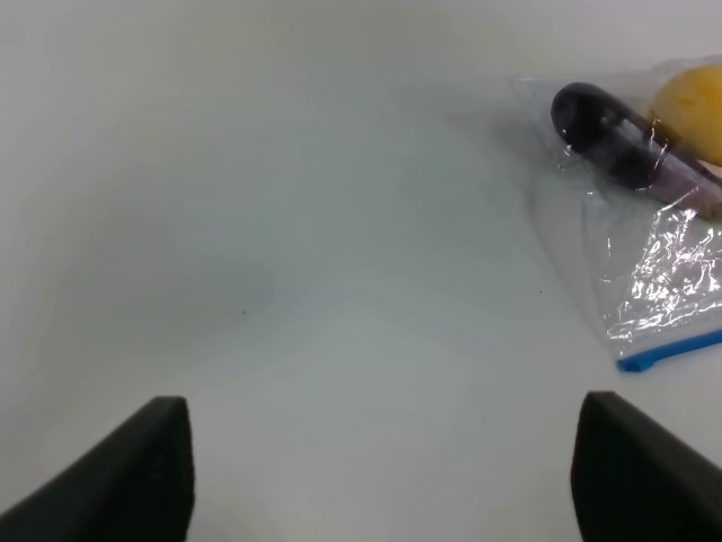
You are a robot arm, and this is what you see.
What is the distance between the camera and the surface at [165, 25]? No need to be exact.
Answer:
approximately 47 cm
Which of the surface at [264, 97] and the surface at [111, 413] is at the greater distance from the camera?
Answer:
the surface at [264, 97]
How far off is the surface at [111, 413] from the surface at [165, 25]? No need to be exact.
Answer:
approximately 29 cm
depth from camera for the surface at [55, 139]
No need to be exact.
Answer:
approximately 39 cm
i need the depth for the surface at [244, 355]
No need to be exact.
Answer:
approximately 31 cm
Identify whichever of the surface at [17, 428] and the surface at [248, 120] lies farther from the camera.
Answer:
the surface at [248, 120]
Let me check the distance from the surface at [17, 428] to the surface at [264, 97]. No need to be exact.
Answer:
approximately 24 cm
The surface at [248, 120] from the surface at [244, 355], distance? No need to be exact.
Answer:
approximately 16 cm
